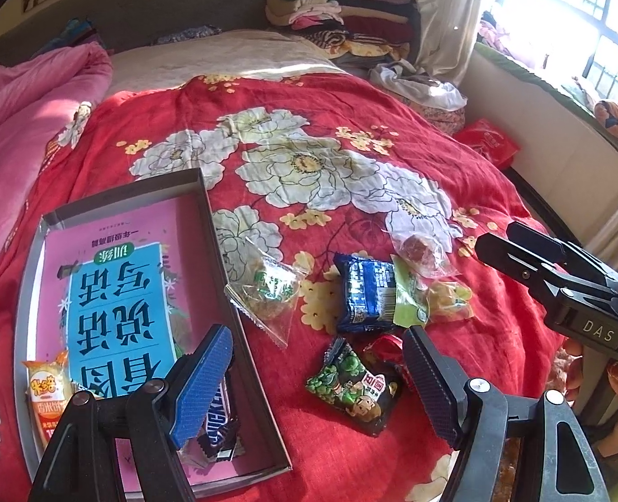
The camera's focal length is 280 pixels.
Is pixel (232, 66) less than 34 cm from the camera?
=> no
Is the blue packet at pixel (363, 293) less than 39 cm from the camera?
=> yes
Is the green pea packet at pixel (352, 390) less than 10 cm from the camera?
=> no
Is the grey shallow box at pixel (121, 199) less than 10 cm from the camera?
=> no
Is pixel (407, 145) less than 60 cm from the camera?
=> yes
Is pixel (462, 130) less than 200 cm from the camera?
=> yes
